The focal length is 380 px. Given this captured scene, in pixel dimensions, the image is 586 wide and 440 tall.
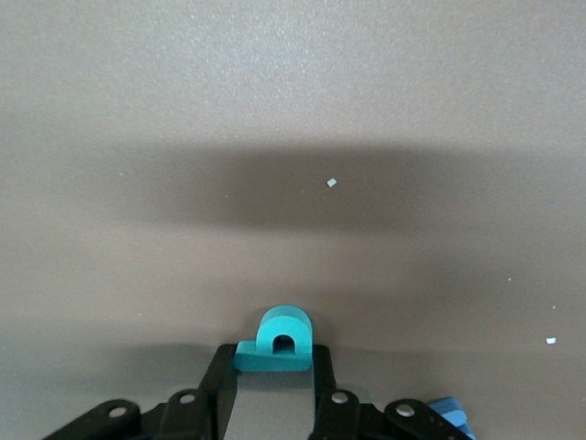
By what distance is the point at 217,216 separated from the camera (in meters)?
0.14

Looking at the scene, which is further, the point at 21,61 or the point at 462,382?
the point at 462,382

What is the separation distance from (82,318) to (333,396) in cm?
10.7

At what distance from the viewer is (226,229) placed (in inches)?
5.59

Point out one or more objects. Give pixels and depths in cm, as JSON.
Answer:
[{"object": "teal stemmed letter", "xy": [276, 344], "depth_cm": 15.1}]

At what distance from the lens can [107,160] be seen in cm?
13.6

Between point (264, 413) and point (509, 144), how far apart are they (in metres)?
0.15

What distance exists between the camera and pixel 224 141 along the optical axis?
0.13 m

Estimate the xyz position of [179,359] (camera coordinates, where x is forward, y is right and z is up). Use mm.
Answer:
(158, -48, -59)

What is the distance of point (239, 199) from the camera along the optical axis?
0.455 feet

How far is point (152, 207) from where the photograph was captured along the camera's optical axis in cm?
14.0

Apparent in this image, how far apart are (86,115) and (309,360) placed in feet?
0.40

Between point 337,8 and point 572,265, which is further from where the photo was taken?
point 572,265

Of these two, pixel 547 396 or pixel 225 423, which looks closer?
pixel 225 423

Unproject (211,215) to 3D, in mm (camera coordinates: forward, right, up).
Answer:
(141, -30, 2)

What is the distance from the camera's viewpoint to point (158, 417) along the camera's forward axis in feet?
0.38

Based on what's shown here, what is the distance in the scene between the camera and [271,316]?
0.14 metres

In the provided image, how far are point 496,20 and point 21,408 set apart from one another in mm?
243
